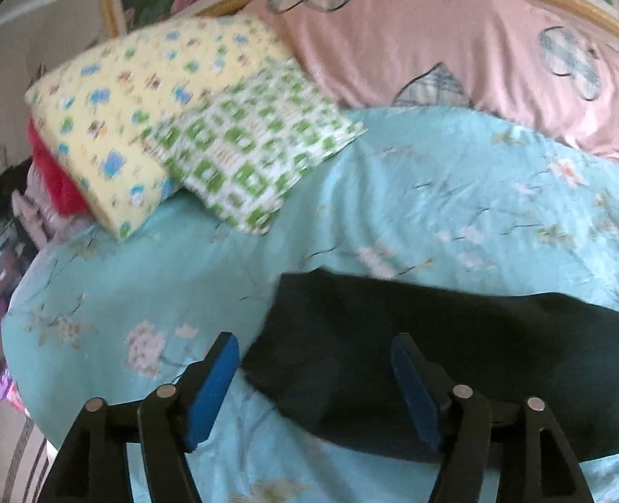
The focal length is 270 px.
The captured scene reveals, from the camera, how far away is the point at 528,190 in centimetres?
32.7

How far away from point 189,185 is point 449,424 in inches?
16.29

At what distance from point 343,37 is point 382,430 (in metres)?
0.650

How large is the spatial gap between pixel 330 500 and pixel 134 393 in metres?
0.206

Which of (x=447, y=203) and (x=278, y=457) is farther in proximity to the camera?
(x=447, y=203)

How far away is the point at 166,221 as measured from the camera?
41.7cm

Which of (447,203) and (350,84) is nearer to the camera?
(447,203)

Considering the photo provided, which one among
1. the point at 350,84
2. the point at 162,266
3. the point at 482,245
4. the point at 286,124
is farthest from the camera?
the point at 350,84

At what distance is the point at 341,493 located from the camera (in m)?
0.129

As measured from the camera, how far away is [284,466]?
0.151 m

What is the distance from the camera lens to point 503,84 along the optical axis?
1.271 ft

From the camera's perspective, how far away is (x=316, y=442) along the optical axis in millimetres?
161

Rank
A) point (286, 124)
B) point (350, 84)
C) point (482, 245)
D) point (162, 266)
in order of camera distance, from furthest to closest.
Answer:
point (350, 84) > point (286, 124) > point (162, 266) > point (482, 245)

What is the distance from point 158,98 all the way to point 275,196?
10.13 inches

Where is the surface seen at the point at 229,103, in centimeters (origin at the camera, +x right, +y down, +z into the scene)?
(-13.2, -24.7, 39.4)

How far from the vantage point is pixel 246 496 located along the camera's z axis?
0.138m

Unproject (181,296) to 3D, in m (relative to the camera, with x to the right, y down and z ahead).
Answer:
(-0.149, 0.051, 0.292)

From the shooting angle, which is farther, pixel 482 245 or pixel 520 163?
pixel 520 163

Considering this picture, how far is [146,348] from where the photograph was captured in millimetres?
242

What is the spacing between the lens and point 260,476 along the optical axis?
148 millimetres

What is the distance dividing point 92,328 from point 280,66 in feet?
1.888

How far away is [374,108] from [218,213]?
0.415m

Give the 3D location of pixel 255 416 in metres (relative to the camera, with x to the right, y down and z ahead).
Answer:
(-0.043, 0.128, 0.184)
